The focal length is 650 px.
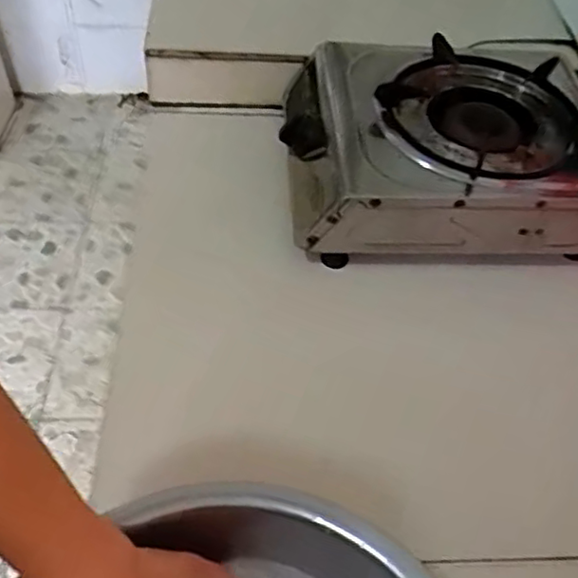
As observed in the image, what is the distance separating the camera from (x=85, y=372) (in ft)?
4.932

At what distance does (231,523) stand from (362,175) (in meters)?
0.380

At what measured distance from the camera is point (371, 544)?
42.2 centimetres

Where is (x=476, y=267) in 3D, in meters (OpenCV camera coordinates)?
(0.221, -0.026, 0.755)

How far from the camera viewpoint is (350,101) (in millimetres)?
808

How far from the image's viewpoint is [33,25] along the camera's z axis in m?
2.097

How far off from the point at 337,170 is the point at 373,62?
179 mm

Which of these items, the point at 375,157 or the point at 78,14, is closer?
the point at 375,157

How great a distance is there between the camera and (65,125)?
2.221 metres

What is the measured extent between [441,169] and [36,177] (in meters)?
1.584

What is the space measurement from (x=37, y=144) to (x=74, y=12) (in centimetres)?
43.9

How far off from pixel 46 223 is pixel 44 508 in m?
1.583

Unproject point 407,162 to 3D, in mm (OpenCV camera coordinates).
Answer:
(131, -139, 709)

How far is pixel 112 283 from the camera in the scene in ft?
5.499

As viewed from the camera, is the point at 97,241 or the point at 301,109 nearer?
the point at 301,109

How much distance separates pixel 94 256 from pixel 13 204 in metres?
0.348

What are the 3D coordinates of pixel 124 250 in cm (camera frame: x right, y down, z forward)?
(-44.1, -10.5, 174.5)

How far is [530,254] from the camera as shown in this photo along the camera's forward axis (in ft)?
2.448

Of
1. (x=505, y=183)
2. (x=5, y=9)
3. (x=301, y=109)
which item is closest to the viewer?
(x=505, y=183)

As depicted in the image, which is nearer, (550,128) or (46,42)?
(550,128)

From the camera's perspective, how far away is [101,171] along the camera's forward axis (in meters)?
1.961

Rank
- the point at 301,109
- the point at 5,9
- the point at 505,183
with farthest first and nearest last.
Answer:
the point at 5,9 → the point at 301,109 → the point at 505,183

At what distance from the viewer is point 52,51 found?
7.013 ft
